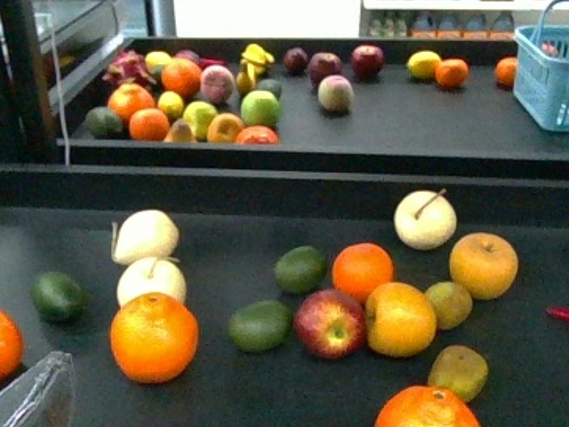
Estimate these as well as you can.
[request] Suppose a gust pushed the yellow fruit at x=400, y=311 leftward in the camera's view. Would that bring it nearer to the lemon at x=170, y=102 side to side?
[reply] Yes.
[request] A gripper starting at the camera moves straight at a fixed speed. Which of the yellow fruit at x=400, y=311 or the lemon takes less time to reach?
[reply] The yellow fruit.
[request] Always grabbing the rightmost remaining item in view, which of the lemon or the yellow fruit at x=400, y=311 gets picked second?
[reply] The lemon.
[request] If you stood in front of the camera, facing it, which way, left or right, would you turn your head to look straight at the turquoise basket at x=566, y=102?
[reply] Left.
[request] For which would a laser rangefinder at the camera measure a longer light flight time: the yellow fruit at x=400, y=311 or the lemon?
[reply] The lemon.
